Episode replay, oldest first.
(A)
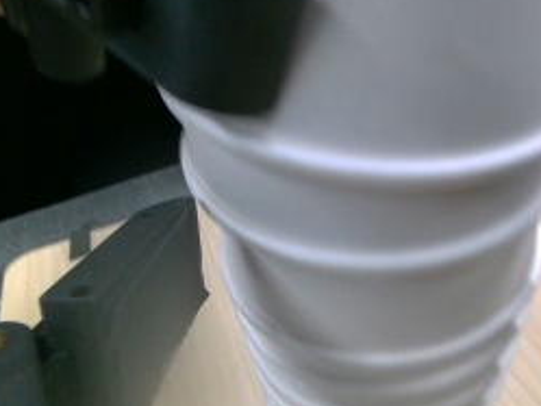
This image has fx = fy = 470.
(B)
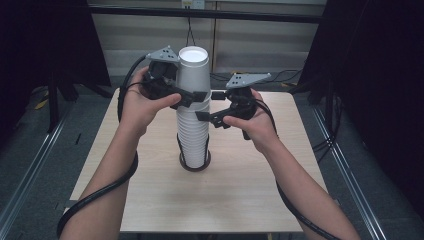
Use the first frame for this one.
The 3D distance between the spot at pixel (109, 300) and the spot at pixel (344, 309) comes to four centimetres.
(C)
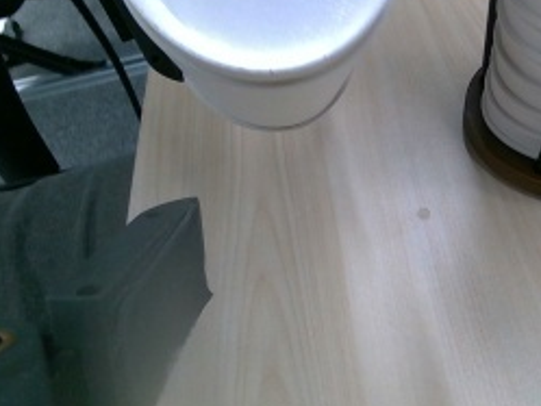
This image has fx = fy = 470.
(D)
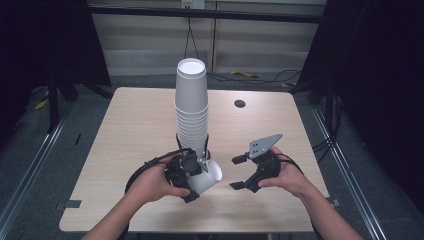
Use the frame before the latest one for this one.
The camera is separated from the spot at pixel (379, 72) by twenty-eight centimetres.
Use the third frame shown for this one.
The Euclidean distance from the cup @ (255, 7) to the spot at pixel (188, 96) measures twenty-two centimetres.
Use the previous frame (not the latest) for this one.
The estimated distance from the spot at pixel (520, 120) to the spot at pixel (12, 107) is forty-five centimetres.
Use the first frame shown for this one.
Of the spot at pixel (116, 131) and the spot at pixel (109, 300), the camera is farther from the spot at pixel (116, 131).
